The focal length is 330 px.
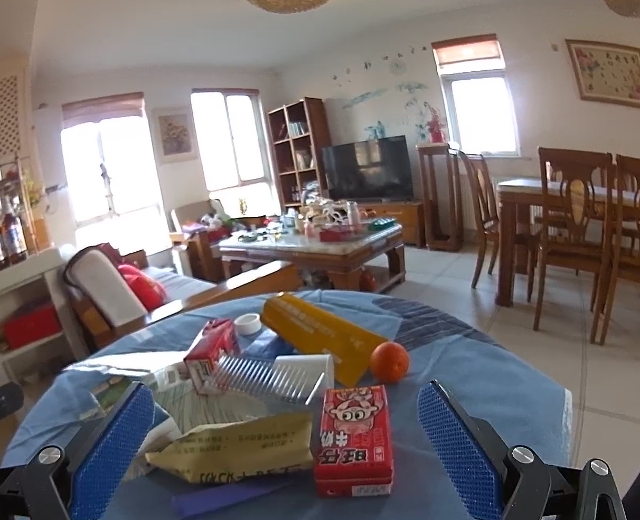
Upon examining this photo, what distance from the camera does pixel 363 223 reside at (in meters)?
2.338

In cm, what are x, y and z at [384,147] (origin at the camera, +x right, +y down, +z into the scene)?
(75.5, -129.9, 357.8)

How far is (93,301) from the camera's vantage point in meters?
0.844

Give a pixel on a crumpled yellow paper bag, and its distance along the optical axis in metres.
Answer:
(238,449), 0.196 metres

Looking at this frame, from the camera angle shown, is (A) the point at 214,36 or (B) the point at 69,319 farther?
(A) the point at 214,36

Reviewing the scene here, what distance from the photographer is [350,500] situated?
6.66 inches

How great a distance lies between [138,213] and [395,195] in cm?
289.2

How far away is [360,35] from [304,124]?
150.7cm

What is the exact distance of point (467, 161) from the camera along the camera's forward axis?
205.7cm

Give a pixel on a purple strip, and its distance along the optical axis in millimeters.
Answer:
[227,499], 172 millimeters

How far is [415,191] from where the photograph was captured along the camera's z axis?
3551 mm

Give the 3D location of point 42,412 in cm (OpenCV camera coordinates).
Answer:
(-31.2, 16.6, 24.0)

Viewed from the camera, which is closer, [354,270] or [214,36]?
[354,270]

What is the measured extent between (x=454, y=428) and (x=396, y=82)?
13.744 feet

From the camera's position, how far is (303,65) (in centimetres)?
423.6

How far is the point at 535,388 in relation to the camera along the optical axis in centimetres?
23.7

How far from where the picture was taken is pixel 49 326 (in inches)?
32.61

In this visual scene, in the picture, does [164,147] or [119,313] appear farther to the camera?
[164,147]

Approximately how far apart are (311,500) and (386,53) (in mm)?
4365
